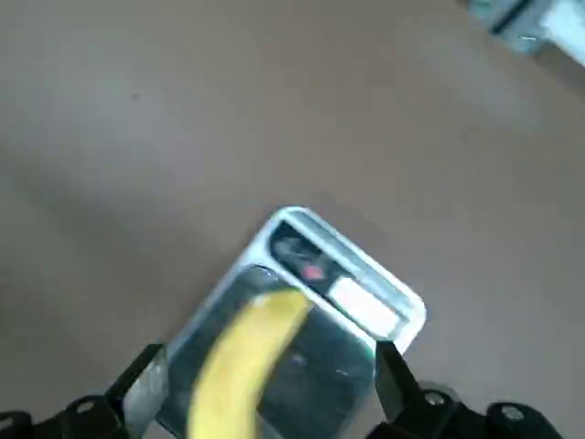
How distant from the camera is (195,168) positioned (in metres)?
0.318

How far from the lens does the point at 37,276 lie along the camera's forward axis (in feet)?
0.979

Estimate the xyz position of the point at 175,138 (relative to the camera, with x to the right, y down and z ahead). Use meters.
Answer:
(-0.107, -0.075, 0.321)

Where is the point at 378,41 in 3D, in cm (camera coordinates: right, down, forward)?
(8.3, -17.6, 34.4)

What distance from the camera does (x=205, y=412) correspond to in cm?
26.2

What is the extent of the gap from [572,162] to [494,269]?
0.441 feet

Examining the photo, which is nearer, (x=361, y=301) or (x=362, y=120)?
(x=361, y=301)

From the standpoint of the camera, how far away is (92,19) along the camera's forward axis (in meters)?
0.332

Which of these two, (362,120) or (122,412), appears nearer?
(122,412)

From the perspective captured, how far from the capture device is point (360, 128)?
331mm

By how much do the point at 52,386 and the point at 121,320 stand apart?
7.4 cm

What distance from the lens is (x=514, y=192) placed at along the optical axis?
0.333 meters

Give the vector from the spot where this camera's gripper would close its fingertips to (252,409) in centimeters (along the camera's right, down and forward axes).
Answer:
(-2.3, 9.0, 11.4)

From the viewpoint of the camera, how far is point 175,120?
32.3 centimetres

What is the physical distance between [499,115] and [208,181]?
0.933 feet

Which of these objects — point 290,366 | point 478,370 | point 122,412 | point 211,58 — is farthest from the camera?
point 211,58

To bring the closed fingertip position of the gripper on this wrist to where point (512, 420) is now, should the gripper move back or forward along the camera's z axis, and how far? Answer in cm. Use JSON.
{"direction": "back", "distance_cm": 6.9}

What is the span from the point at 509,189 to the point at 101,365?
39.5 centimetres

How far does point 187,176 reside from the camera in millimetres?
317

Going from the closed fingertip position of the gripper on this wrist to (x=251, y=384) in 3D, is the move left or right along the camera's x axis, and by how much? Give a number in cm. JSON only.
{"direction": "left", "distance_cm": 2.4}

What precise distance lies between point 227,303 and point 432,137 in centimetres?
24.2

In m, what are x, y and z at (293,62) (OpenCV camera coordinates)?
(0.000, -0.151, 0.336)

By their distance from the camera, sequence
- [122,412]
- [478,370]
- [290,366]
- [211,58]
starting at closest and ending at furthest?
[122,412]
[290,366]
[478,370]
[211,58]

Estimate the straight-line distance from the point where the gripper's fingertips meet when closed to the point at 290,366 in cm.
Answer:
14.7

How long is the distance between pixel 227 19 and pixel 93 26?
0.411 ft

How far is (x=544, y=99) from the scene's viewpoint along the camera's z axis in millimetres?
345
